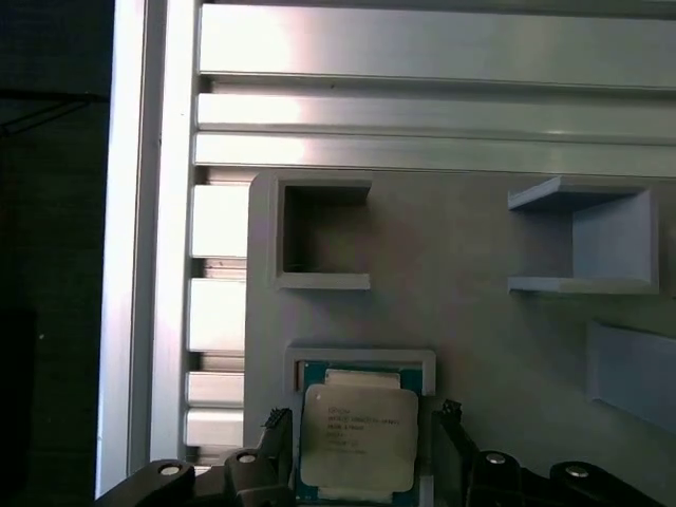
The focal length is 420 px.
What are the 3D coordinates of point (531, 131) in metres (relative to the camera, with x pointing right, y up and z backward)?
(0.085, 0.056, -0.181)

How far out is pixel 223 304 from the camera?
0.178 m

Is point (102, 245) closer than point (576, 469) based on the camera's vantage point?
No

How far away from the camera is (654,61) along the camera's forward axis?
0.182 metres

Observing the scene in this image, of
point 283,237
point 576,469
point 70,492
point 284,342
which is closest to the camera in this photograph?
point 576,469

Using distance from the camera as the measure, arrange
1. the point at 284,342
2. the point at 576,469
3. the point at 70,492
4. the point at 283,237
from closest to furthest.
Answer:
the point at 576,469 → the point at 283,237 → the point at 284,342 → the point at 70,492

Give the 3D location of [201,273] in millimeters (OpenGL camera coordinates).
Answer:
(-59, -6, -182)

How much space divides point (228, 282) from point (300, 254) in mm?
34

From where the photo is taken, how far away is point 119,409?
0.177m

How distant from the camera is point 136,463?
0.177m

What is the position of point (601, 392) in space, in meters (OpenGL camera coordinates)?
(0.106, -0.054, -0.166)

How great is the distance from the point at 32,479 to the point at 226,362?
3.843 ft

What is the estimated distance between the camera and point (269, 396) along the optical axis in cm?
17.0

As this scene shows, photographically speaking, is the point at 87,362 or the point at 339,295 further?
the point at 87,362

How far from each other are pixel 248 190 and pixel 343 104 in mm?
56

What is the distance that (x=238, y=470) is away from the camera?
3.98 inches

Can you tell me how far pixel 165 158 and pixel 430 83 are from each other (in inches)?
4.71

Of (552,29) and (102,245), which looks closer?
(552,29)

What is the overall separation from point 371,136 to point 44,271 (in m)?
1.110

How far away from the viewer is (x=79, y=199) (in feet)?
3.345

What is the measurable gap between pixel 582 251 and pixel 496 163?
5.0 centimetres

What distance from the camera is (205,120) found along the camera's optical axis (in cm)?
18.1

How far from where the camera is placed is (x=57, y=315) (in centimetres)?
100.9
